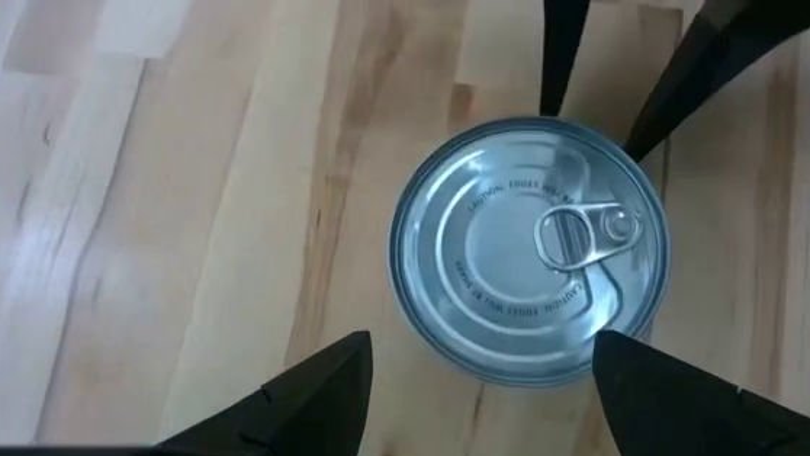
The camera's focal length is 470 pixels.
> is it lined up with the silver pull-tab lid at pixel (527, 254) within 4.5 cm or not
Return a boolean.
true
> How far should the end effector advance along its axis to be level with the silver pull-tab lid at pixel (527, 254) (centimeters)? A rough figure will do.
~4 cm
